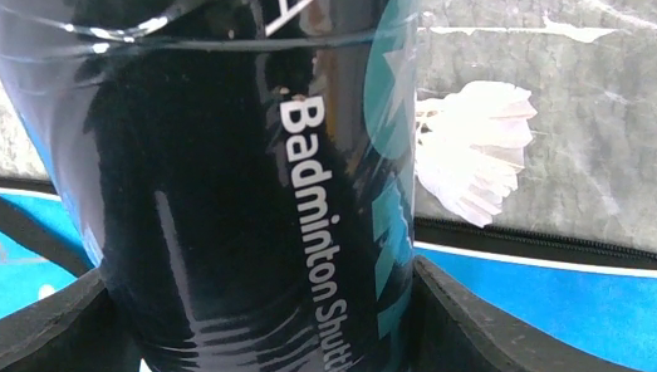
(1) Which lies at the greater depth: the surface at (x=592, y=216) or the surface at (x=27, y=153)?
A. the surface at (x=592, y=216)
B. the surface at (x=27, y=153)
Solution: B
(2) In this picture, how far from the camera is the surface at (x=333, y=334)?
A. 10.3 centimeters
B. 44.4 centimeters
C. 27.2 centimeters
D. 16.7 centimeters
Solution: A
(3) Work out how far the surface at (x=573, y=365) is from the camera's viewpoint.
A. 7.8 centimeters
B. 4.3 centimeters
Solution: A
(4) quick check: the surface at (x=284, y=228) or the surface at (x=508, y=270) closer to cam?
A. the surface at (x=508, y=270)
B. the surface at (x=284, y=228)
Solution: B
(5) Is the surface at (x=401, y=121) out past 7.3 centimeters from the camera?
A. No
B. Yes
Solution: B
